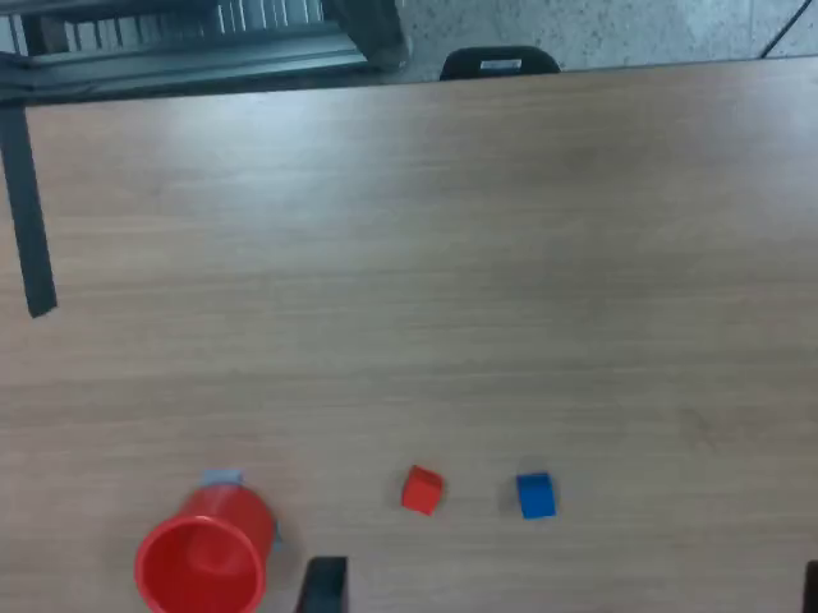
### Would turning the camera to the left make the red cup drift toward the edge of the frame?
No.

### If this photo were rotated 180 degrees, which side of the small red cube @ (424,484) would the red cup be on: left or right?
Right.

